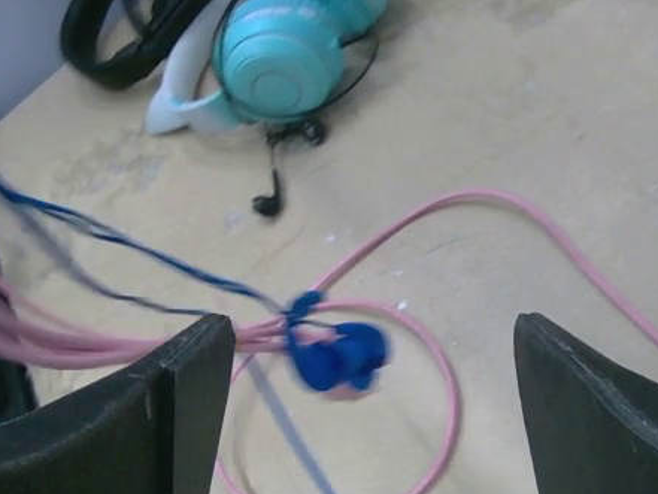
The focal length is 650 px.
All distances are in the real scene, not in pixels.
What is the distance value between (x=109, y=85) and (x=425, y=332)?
1.274 feet

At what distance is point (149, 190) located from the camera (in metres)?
0.509

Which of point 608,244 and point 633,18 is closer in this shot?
point 608,244

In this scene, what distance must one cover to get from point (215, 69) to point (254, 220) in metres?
0.102

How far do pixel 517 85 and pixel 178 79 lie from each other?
0.268 m

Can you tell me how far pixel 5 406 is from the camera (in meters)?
0.459

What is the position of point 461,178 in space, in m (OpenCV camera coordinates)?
(0.079, -0.040, 0.378)

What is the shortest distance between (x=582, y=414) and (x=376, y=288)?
0.271 m

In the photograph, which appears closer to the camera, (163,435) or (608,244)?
(163,435)

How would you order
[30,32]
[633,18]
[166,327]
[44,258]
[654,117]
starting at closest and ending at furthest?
[654,117] < [633,18] < [166,327] < [44,258] < [30,32]

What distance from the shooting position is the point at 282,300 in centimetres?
39.7

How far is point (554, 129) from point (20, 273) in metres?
0.423

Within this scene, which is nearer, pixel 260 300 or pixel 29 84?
pixel 260 300

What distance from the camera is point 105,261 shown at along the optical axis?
0.494m

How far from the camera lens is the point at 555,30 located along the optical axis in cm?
39.9

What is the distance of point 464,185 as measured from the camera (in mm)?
375

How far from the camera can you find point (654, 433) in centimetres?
7.7

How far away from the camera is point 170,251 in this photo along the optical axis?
18.30 inches

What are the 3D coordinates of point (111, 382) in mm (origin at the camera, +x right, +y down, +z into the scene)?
(-34, 22, 105)

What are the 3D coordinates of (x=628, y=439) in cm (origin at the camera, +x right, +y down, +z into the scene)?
(3.9, 2.5, 8.0)

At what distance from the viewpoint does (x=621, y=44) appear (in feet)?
1.219

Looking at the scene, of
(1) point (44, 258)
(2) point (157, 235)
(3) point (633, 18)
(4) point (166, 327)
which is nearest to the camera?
(3) point (633, 18)

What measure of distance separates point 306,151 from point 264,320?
0.408ft
